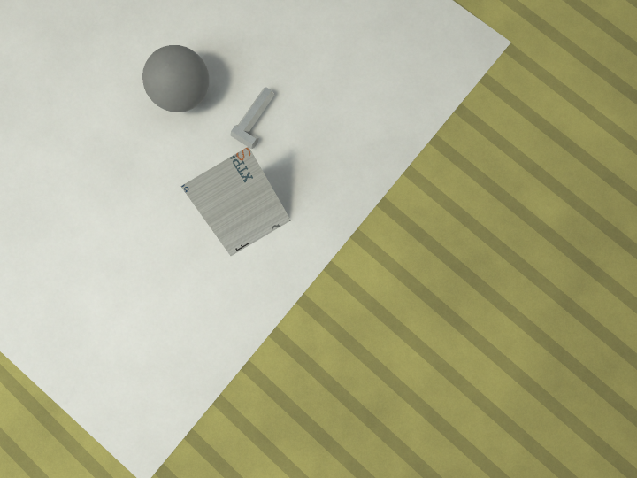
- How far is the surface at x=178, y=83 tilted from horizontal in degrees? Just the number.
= 36
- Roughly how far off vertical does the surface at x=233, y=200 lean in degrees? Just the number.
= 37
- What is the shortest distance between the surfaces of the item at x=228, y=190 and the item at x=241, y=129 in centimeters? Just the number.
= 1.6
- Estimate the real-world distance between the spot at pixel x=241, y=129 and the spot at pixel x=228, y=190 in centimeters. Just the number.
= 6.0
